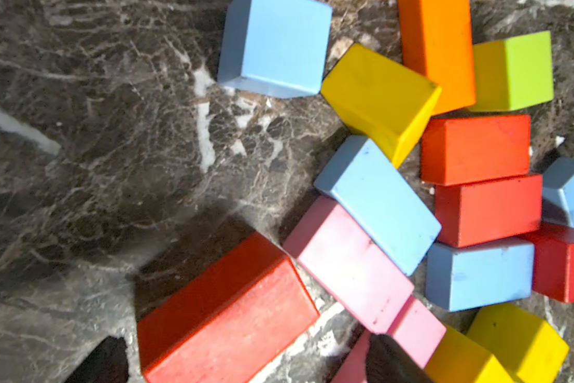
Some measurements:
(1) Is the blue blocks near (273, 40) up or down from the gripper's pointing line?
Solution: up
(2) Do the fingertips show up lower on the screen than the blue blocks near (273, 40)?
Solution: yes
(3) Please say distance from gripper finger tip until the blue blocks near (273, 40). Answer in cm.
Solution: 8.8
